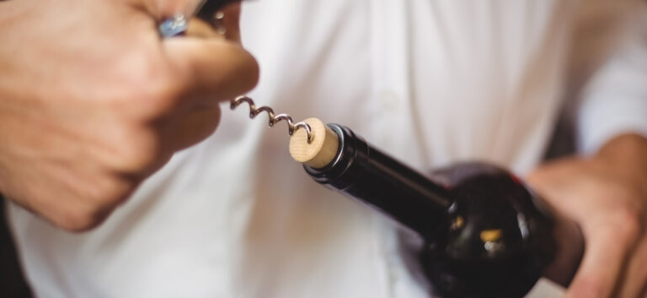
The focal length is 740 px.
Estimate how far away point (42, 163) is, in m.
0.373
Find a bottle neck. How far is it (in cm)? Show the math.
Position in the image: (385, 185)
Endpoints: (336, 156), (446, 220)
Size in the image = √((446 − 336)² + (220 − 156)²) = 127 px
True size ≈ 6.5 cm
Depth = focal length × true size ÷ size in the image = 740 × 6.5 ÷ 127 = 37.9 cm
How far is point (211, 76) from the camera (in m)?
0.334
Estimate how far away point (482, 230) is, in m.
0.424
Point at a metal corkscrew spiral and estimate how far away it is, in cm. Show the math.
Position in the image: (272, 116)
Endpoints: (233, 100), (312, 133)
Size in the image = √((312 − 233)² + (133 − 100)²) = 86 px
True size ≈ 4.4 cm
Depth = focal length × true size ÷ size in the image = 740 × 4.4 ÷ 86 = 37.9 cm
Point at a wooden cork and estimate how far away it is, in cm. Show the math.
Position in the image: (317, 145)
Endpoints: (290, 154), (338, 136)
Size in the image = √((338 − 290)² + (154 − 136)²) = 51 px
True size ≈ 2.4 cm
Depth = focal length × true size ÷ size in the image = 740 × 2.4 ÷ 51 = 34.8 cm
